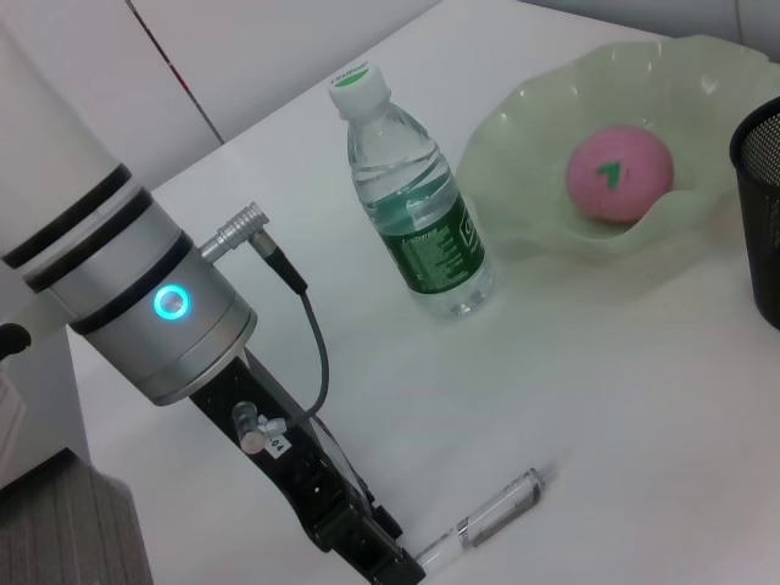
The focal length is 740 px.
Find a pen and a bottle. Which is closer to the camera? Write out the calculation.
Pen: pixel (488, 524), depth ≈ 38.1 cm
Bottle: pixel (414, 201), depth ≈ 44.6 cm
Compare the depths: 38.1 < 44.6
Closer to the camera: pen
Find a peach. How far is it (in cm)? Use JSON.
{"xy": [617, 172], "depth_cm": 47.1}
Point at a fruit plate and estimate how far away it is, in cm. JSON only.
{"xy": [536, 123], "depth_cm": 57.0}
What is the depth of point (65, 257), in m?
0.264
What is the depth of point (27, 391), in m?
0.929
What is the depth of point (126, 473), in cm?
52.9
